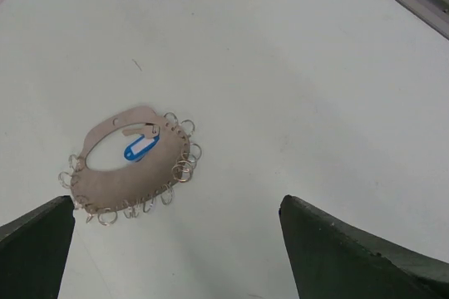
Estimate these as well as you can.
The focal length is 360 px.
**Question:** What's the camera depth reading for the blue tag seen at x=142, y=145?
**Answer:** 43.4 cm

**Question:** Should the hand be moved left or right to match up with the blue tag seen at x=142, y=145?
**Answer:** left

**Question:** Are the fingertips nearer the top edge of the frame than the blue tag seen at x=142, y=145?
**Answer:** no

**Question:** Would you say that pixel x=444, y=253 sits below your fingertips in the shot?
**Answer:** yes

